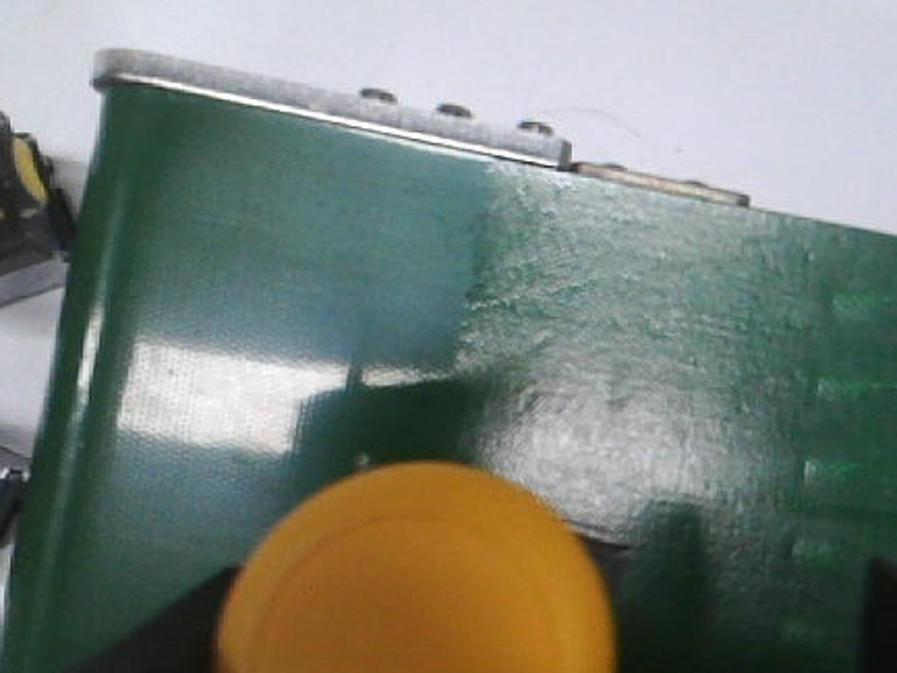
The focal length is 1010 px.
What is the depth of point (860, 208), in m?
0.256
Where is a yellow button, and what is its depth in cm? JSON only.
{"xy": [415, 657], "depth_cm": 9.6}
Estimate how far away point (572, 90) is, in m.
0.248
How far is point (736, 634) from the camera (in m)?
0.181
